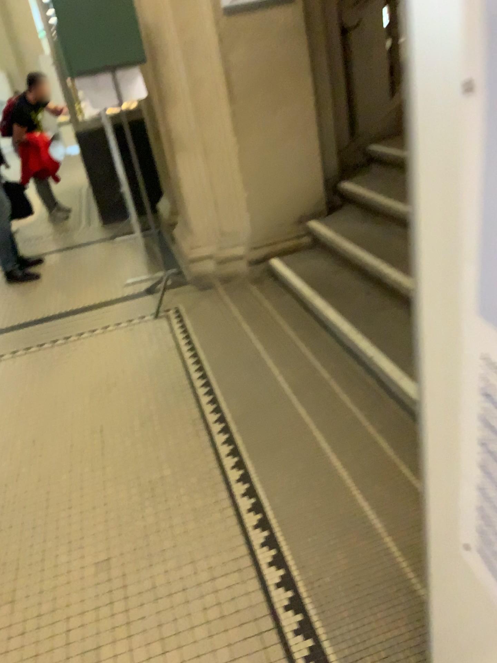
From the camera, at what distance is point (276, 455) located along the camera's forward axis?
2.15m

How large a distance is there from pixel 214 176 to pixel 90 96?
0.89m

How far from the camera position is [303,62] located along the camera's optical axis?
130 inches

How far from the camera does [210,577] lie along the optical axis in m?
1.70

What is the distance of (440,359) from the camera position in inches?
31.6

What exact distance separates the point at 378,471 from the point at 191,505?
2.21 ft

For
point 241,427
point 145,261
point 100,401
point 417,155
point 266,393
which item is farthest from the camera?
point 145,261

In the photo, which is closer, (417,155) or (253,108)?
(417,155)

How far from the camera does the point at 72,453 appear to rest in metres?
2.39

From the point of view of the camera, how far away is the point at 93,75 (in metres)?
3.08

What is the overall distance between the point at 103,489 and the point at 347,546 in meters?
0.97

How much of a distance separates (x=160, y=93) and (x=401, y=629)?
10.6 ft

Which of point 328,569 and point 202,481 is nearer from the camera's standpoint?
point 328,569

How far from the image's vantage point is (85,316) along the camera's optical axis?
376 centimetres

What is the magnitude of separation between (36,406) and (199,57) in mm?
2217

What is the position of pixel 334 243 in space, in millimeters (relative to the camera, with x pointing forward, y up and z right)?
(3354, 519, 509)

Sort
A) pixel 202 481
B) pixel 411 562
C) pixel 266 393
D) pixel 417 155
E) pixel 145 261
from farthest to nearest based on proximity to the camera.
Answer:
1. pixel 145 261
2. pixel 266 393
3. pixel 202 481
4. pixel 411 562
5. pixel 417 155

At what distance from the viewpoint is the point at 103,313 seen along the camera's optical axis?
12.3 feet

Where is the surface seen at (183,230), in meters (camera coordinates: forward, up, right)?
(3.86, 0.69, -0.46)

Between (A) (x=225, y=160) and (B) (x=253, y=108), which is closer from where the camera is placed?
(B) (x=253, y=108)

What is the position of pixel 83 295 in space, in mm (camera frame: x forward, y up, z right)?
(4125, 255, -1236)

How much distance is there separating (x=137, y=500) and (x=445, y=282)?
1.65 m

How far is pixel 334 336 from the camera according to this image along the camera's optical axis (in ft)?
9.14
